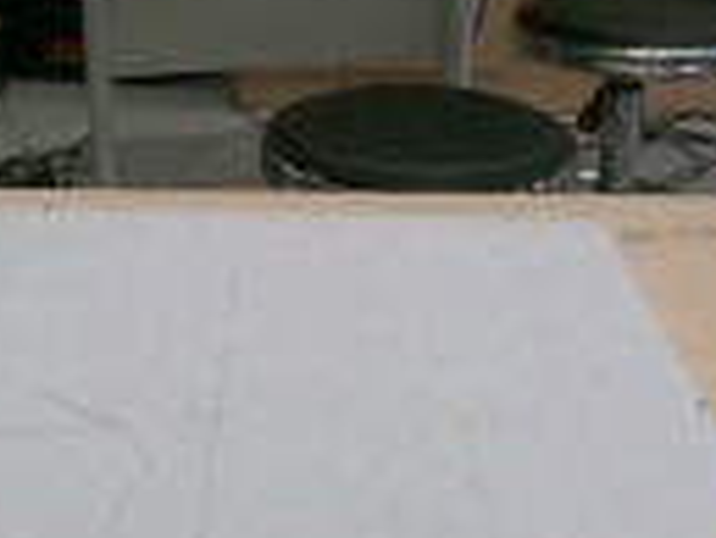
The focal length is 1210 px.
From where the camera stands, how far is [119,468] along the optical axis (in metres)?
0.281

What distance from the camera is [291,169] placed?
119.2cm

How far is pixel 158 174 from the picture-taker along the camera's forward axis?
2316 millimetres

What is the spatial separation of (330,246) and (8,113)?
2436 millimetres

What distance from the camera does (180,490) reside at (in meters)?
0.275

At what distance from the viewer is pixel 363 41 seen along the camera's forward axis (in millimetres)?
1987

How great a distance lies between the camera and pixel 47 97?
281.0cm

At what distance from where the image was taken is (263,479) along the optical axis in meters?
0.280

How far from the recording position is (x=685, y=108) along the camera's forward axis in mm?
2742

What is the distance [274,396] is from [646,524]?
0.317 ft

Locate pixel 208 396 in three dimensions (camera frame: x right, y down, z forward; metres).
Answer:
(-0.040, 0.033, 0.313)

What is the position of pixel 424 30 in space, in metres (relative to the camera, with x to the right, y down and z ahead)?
(0.101, -0.390, 2.002)

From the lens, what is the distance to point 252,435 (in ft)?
0.976

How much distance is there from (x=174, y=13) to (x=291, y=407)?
1661 millimetres

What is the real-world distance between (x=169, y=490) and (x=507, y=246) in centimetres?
17.8

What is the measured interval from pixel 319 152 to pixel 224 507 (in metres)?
0.932

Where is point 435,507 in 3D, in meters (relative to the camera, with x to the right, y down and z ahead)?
(0.016, 0.053, 0.274)
